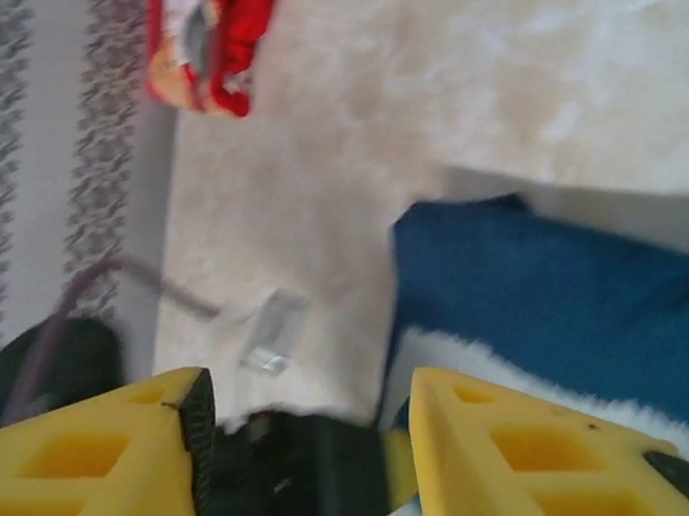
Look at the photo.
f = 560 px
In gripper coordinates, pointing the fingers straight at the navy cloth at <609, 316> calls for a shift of 5.0 inches to the right and 3.0 inches down.
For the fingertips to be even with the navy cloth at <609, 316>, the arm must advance 4.5 inches.
